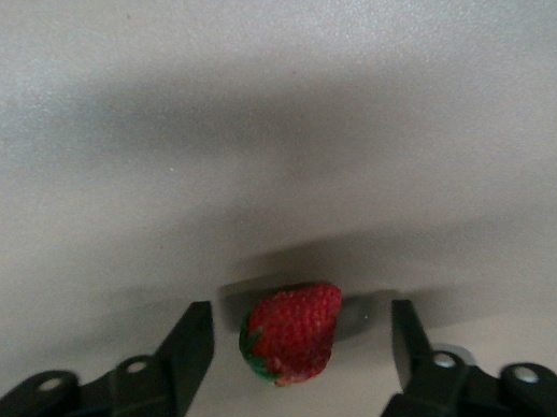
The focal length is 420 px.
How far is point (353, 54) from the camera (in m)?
0.132
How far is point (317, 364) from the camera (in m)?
0.141
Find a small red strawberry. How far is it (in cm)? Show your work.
Position in the image: (287, 332)
Opposite edges: (240, 348), (334, 327)
Span in pixels = sqrt((334 - 240)^2 + (348 - 327)^2) = 96 px
Physical span: about 3.3 cm
Distance from the camera = focal length * physical span / span in pixels = 420 * 3.3 / 96 = 14.4 cm
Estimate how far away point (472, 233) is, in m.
0.149
